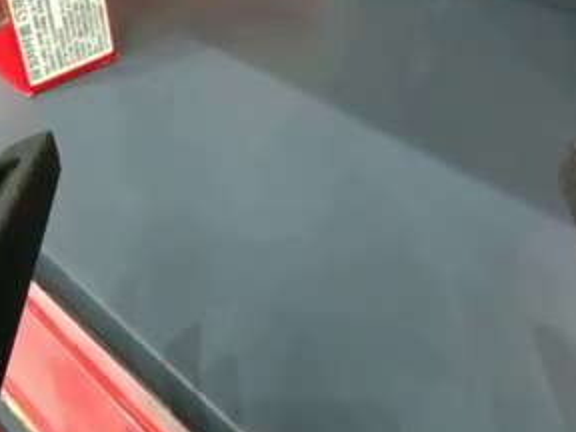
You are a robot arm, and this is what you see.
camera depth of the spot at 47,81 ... 11.6 in
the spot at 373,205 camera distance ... 9.9 in
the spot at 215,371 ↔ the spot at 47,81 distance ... 6.7 in
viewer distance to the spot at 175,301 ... 8.6 in
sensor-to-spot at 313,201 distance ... 9.9 in
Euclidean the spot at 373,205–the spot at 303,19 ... 5.7 in
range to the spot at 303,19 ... 13.8 in
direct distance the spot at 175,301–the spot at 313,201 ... 2.6 in
